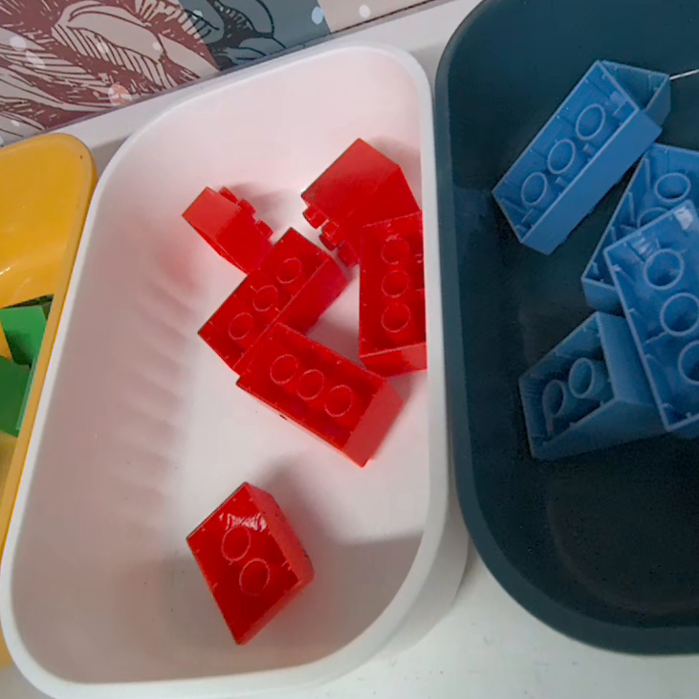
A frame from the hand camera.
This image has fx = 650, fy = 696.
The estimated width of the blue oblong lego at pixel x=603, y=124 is 39 millimetres.
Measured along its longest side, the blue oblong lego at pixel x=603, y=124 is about 85 millimetres.
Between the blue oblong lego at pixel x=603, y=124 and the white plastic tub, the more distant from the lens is the white plastic tub.
